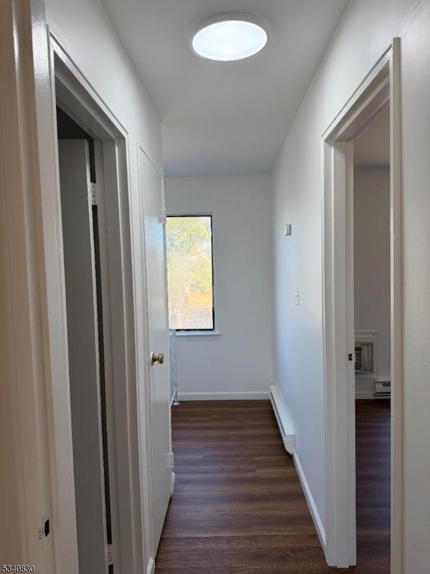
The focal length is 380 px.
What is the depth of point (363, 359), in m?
4.148
